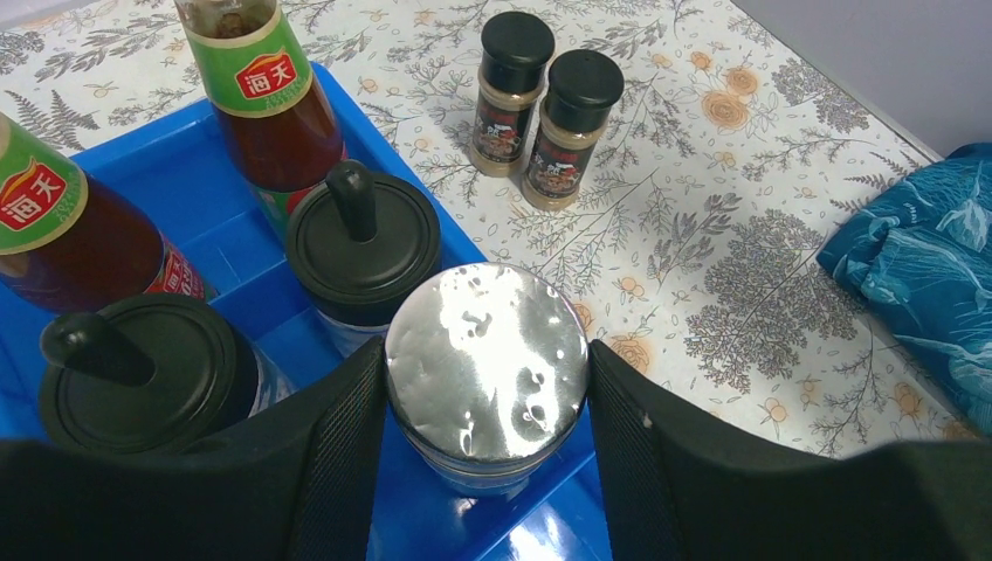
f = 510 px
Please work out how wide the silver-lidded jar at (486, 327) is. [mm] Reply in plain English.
The silver-lidded jar at (486, 327) is roughly 56 mm across.
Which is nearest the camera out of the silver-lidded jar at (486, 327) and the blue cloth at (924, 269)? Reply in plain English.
Of the silver-lidded jar at (486, 327) and the blue cloth at (924, 269), the one in front from the camera's view is the silver-lidded jar.
